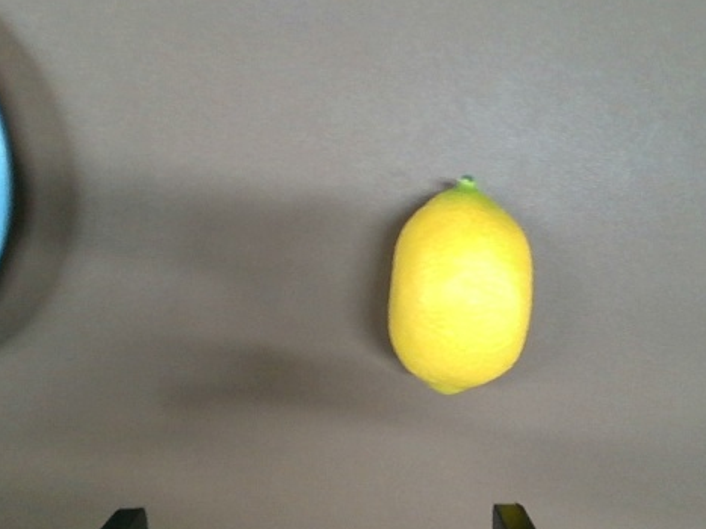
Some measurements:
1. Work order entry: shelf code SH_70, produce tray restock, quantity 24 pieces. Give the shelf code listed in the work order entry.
Shelf code SH_70
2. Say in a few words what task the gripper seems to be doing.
Reaching to pick up a lemon
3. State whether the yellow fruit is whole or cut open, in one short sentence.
The yellow fruit is whole.
4. How much is the distance from the yellow lemon located at (460,289) to the spot at (564,56)? Tell me briefly.
About 124 mm apart.
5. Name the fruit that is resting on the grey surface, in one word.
Lemon
